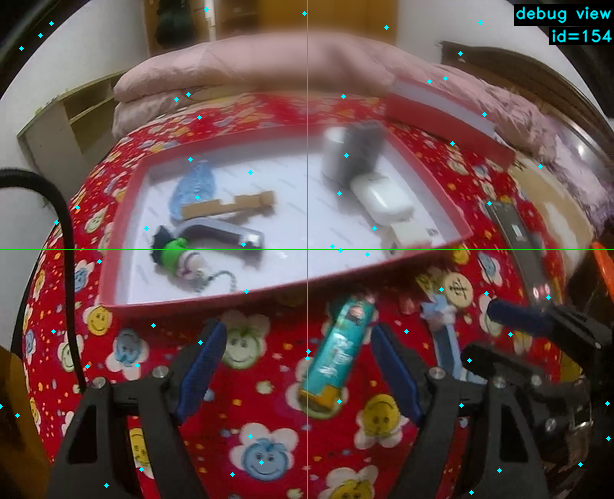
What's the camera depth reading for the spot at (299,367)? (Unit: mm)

133 mm

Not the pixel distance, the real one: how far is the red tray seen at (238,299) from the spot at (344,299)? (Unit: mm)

70 mm

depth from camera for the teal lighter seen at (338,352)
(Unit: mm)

128 mm

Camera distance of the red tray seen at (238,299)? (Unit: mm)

133 mm

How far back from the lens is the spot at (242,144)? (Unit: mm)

224 mm

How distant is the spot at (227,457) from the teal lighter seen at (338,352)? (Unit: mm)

96 mm

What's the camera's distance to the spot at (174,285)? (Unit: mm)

156 mm

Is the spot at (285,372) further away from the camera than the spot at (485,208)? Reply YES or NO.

NO

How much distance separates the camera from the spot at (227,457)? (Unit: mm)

101 mm

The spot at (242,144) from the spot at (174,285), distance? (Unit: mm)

160 mm

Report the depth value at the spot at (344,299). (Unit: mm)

157 mm

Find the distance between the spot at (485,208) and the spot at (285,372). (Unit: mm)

305 mm

